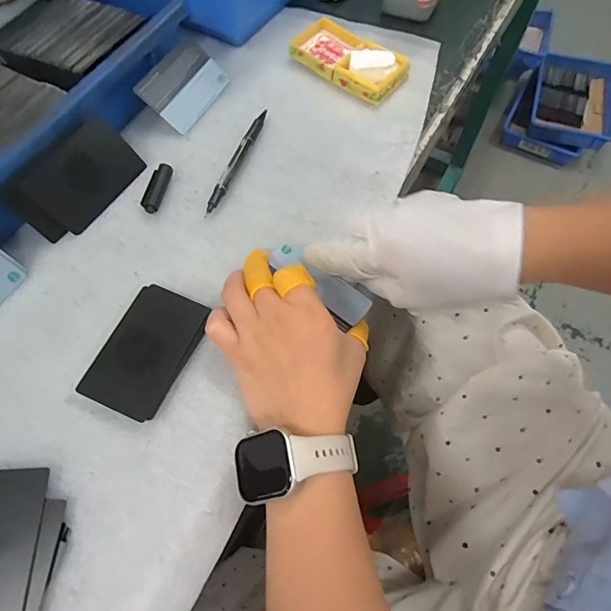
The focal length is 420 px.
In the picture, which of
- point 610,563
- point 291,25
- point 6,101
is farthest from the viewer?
point 291,25

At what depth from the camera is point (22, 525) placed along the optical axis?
245mm

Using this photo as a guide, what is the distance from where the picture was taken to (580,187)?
1.34 m

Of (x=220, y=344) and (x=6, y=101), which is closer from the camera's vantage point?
(x=220, y=344)

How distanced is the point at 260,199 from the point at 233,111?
0.354ft

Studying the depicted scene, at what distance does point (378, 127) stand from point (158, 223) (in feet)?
0.70

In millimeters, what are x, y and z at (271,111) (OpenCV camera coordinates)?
(-32, -183, 395)

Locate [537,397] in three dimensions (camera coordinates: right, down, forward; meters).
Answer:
(0.223, 0.088, 0.403)

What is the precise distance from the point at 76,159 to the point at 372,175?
0.23 m

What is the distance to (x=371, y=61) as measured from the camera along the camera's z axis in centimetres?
38.6

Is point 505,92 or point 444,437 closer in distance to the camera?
point 444,437

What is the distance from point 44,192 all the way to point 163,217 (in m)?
0.08

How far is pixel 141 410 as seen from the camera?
271 mm

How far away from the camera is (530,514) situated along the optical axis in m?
0.38

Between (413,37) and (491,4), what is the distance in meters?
0.11

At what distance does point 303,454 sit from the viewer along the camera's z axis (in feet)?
0.77

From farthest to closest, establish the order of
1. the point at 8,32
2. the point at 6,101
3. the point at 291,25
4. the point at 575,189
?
the point at 575,189, the point at 291,25, the point at 8,32, the point at 6,101

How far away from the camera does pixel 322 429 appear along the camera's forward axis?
25.0 centimetres

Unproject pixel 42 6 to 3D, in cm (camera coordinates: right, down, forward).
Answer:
(-23.5, -26.7, 37.5)

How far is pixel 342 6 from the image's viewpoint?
462 mm

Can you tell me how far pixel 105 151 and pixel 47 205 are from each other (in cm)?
6.3

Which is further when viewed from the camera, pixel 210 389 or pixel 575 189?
pixel 575 189

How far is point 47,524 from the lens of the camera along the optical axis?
24.8 cm
